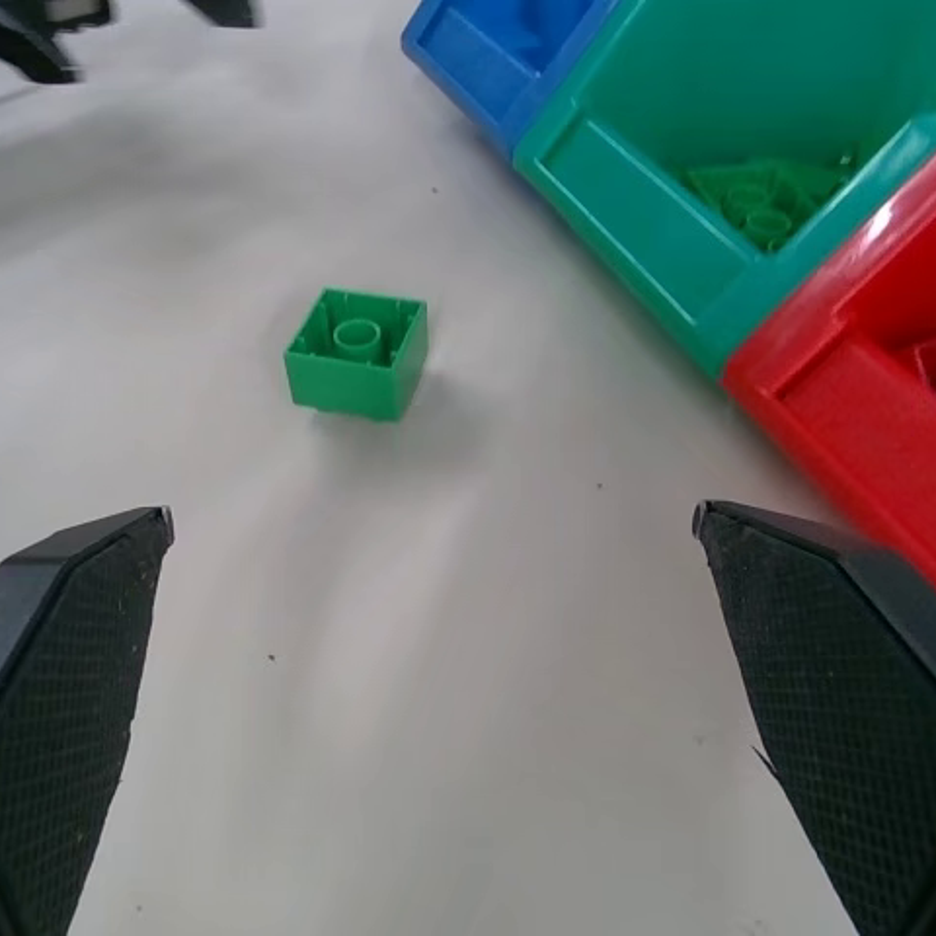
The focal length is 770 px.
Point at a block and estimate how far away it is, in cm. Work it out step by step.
Location: (355, 351)
Endpoints: (346, 413), (366, 295)
Apparent size = √((366 − 346)² + (413 − 295)²) = 120 px
True size ≈ 3.5 cm
Depth = focal length × true size / apparent size = 770 × 3.5 / 120 = 22.5 cm
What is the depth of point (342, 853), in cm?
15.0
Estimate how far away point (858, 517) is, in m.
0.166
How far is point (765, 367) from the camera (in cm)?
17.8
